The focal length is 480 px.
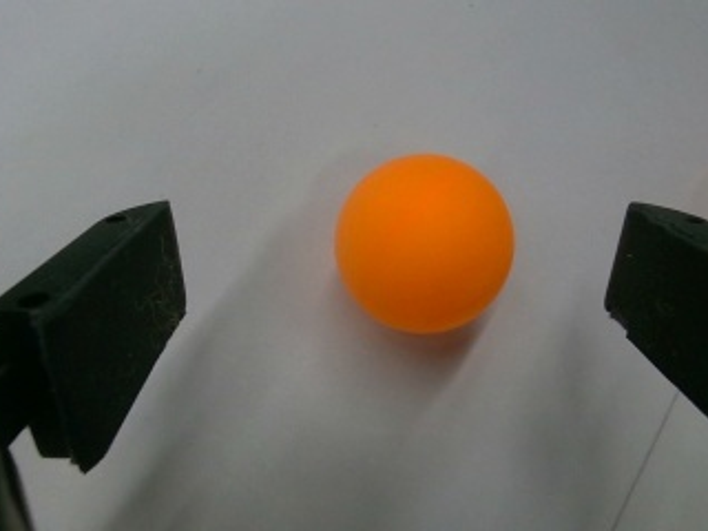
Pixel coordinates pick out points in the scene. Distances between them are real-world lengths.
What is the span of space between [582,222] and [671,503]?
0.245ft

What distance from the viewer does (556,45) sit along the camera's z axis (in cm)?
16.2

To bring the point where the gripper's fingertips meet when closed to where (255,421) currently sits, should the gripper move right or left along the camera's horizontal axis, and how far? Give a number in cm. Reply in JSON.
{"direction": "left", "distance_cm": 3.0}

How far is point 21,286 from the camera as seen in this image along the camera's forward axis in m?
0.06

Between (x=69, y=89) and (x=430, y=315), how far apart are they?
120 mm

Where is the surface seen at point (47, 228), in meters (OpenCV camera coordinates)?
(-0.077, -0.009, 0.122)

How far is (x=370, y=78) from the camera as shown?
0.488ft

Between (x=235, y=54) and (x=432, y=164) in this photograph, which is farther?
(x=235, y=54)

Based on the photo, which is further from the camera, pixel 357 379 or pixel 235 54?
pixel 235 54

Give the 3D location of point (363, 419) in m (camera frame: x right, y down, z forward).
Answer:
(0.002, 0.036, 0.113)

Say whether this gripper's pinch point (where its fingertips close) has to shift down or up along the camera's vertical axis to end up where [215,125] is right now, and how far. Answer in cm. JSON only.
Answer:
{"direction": "up", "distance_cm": 3.6}

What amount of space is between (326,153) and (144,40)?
0.07 metres

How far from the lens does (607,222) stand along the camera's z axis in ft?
0.45

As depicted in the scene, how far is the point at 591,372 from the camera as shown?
0.12 metres

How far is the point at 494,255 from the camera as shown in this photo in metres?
0.10

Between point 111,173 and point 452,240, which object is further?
point 111,173

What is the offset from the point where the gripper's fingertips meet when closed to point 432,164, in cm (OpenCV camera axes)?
(0.9, -1.6, -1.1)

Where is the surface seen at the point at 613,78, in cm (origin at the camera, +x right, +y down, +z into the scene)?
(8.8, -6.3, 15.9)

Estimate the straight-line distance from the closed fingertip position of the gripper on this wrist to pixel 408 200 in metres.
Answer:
0.02

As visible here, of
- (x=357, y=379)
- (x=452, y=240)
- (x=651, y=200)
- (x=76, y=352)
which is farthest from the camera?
(x=651, y=200)

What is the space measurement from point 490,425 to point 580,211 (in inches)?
2.70

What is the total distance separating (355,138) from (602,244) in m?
0.08

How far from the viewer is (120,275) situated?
0.233 ft

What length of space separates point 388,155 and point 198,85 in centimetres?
6.0

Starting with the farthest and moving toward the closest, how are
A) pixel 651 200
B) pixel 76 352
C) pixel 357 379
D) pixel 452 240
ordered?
pixel 651 200, pixel 357 379, pixel 452 240, pixel 76 352

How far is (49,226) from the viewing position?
0.401 ft

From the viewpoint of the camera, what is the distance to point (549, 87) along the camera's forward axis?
0.15 m
